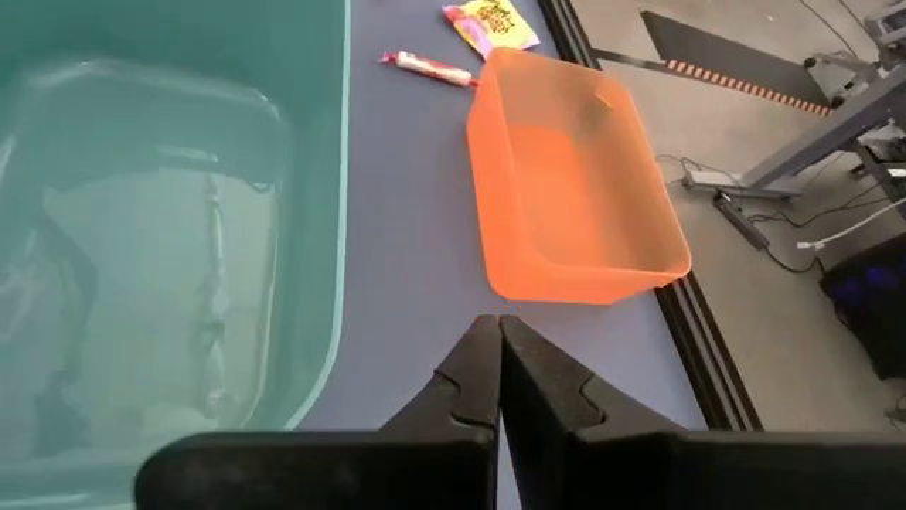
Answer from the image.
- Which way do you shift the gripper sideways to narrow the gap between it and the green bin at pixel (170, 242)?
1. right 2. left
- 2
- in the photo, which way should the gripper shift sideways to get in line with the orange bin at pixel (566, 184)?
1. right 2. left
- 1
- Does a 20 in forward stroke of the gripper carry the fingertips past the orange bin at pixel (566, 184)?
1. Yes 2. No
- 1
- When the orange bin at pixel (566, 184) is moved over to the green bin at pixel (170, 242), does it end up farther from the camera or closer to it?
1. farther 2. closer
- 2
